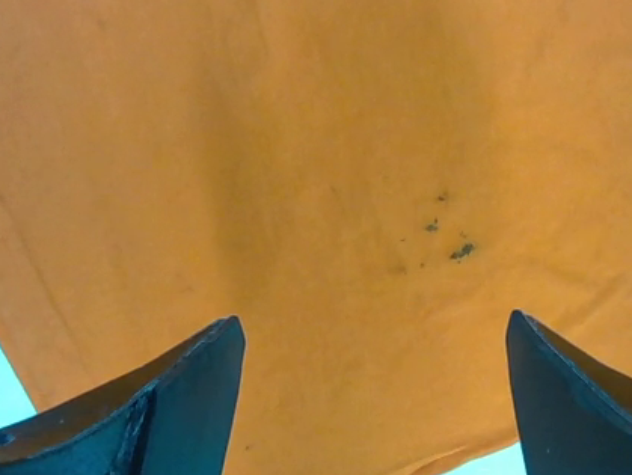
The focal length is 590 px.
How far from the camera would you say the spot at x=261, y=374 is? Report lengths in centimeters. It's 29.0 cm away.
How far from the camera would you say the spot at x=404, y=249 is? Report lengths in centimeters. It's 28.7 cm away.
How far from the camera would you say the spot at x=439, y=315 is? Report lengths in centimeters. It's 29.5 cm away.
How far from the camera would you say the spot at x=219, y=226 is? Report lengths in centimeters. It's 27.6 cm away.
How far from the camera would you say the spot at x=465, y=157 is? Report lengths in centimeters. It's 28.3 cm away.
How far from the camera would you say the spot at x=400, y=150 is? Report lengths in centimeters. It's 27.9 cm away.
